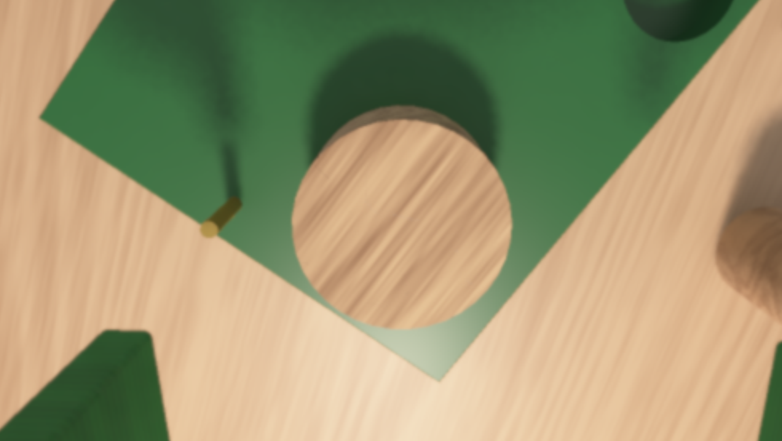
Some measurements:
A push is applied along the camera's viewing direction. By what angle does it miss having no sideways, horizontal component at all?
17 deg

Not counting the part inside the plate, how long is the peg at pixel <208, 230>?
0.9 in

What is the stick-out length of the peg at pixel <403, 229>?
1.2 in

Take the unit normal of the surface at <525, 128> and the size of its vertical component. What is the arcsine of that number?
90 deg

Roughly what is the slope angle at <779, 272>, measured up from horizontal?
90 deg

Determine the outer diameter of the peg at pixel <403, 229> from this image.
2.1 in

